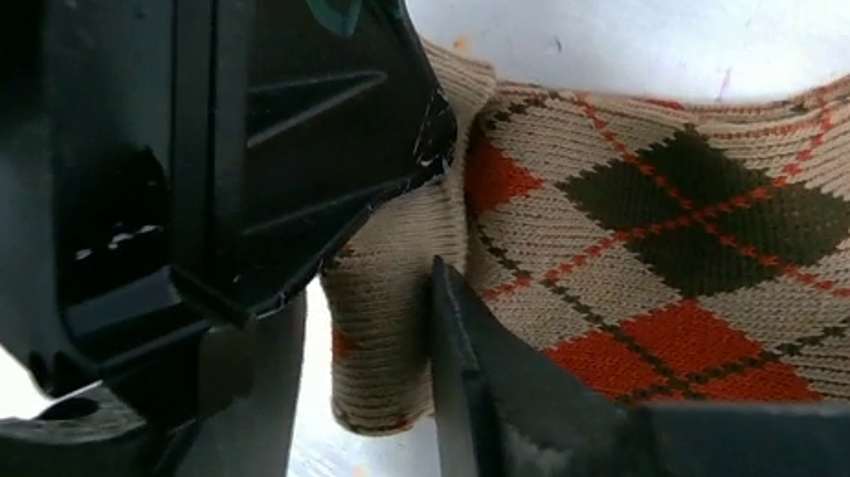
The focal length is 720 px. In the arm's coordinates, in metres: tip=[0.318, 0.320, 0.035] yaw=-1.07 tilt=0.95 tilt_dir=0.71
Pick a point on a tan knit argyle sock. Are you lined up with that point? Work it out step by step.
Tan knit argyle sock: at (753, 252)
Spot straight below the gripper: (365, 282)
Gap right in the image ≈ 0.075 m
Gap up in the image ≈ 0.007 m
Image right, in the arm's axes = (cos(yaw), sin(yaw)) = (cos(-1.07), sin(-1.07)) = (0.480, -0.877)
Image up, in the arm's axes = (-sin(yaw), cos(yaw)) = (0.877, 0.480)
Move = gap right × image right + gap up × image up = 0.075 × (0.480, -0.877) + 0.007 × (0.877, 0.480) = (0.042, -0.062) m
Goal = tip + move = (0.318, 0.320) + (0.042, -0.062) = (0.360, 0.258) m
Length of the move = √(0.042² + (-0.062)²) = 0.075 m
Lined up (within 0.02 m)? 0.075 ≥ 0.02, so no
